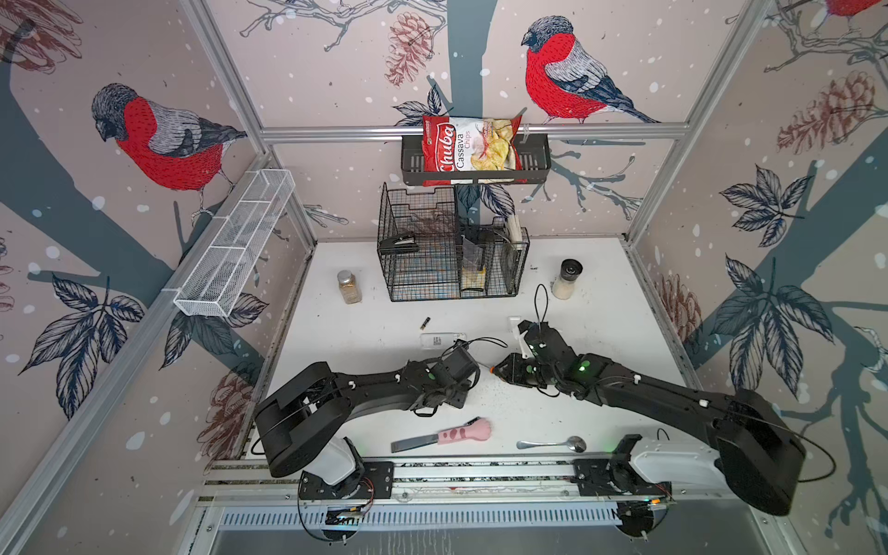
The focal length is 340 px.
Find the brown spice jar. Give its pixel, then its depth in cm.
(348, 283), 99.2 cm
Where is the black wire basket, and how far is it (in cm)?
(420, 247), 89.5 cm
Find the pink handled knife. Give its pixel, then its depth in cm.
(477, 428), 80.1 cm
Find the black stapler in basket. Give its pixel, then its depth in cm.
(397, 244), 91.1 cm
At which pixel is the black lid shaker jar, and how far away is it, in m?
(564, 287), 1.037 m
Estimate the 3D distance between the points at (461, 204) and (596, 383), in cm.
75.9
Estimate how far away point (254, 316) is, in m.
0.948
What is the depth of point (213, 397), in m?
0.784
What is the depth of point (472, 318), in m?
1.013
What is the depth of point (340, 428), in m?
0.450
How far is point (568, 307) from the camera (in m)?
1.062
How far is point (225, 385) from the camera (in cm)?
82.3
